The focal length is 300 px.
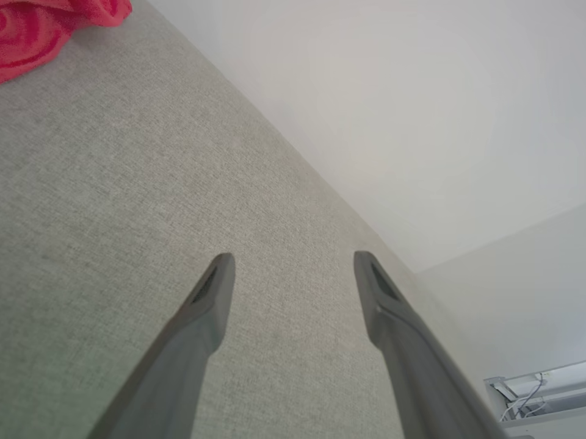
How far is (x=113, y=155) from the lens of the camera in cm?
18.2

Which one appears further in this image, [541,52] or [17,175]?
[541,52]

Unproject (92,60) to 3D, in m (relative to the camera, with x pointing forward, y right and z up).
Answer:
(0.208, -0.143, 0.114)

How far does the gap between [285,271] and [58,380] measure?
151 millimetres

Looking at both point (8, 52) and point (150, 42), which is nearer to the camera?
point (8, 52)

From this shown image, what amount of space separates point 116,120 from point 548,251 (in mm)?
882

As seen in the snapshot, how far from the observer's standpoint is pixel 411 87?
47.7 cm

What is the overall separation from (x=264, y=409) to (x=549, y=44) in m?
0.597

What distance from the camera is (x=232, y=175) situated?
0.254 meters

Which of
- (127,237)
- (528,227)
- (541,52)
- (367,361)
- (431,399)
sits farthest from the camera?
(528,227)

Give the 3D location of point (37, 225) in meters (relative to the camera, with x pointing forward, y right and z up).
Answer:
(0.140, -0.120, -0.003)

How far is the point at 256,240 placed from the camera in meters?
0.235

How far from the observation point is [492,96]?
476mm

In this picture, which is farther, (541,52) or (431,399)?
(541,52)

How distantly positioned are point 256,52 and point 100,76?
30.5 centimetres

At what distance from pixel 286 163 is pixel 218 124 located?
0.093 m

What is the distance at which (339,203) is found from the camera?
1.311ft

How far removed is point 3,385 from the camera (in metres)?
0.112

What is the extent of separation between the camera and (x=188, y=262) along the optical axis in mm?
184

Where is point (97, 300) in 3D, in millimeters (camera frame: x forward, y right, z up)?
(145, -94, -39)

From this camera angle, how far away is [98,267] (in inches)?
5.93

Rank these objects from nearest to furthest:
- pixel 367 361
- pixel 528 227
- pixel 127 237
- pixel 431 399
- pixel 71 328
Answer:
pixel 431 399
pixel 71 328
pixel 127 237
pixel 367 361
pixel 528 227

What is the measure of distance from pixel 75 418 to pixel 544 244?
886mm
